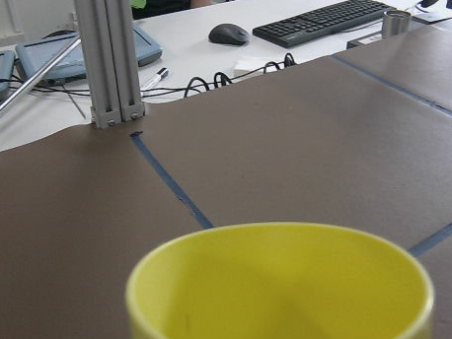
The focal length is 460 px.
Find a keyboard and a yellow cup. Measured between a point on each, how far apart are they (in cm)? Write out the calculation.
Keyboard: pixel (320, 23), depth ≈ 121.6 cm
Yellow cup: pixel (289, 290), depth ≈ 15.2 cm
Offset across the image ≈ 38.1 cm
Depth offset = 121.6 - 15.2 = 106.4 cm
Straight-line distance = √(offset across the image² + depth offset²) = √(38.1² + 106.4²) = 113.0 cm
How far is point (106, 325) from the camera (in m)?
0.371
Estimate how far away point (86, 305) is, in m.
0.388
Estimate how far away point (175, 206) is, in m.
0.493
